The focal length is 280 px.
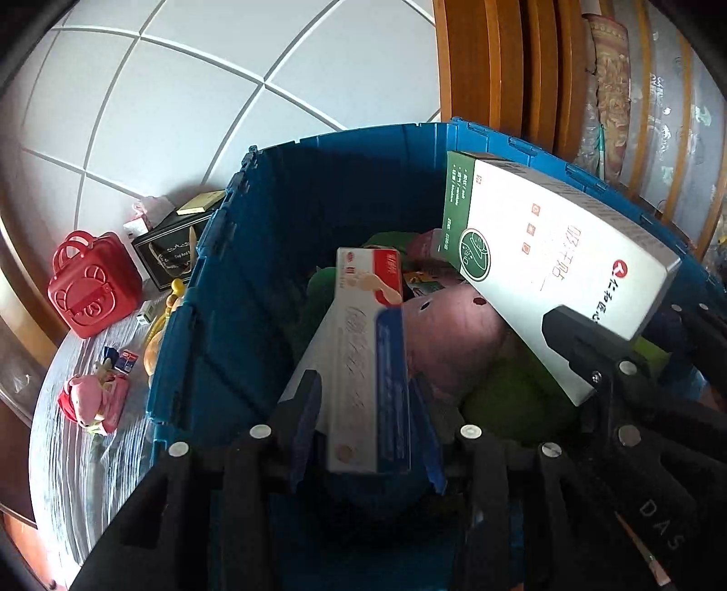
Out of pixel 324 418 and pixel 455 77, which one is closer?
pixel 324 418

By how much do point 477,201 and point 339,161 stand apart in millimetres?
417

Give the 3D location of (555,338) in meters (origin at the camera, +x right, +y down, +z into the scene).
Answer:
(0.080, 0.013, 0.096)

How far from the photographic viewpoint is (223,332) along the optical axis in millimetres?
146

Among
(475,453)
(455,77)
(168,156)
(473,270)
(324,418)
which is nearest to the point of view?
(475,453)

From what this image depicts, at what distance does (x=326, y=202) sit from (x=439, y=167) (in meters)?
0.25

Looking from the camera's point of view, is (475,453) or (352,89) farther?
(352,89)

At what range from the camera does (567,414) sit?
0.520 ft

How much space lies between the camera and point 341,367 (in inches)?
4.45

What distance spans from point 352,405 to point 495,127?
30.07 inches

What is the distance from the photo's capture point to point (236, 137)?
561 mm

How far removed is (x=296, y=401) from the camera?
3.83 inches

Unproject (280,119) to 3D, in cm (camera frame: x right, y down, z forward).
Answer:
(-20.5, -46.8, 56.2)

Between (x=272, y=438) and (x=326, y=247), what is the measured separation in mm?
535

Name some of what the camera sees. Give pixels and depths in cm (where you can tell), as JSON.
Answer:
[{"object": "pink plush", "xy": [455, 337], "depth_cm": 15.5}, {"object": "red bag", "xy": [93, 291]}, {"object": "black case", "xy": [171, 250], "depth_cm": 58.6}, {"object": "small pink toy", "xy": [93, 400]}]

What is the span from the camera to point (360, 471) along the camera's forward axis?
9.2 centimetres

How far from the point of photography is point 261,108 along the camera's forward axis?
0.53m

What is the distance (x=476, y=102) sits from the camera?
1.717 ft
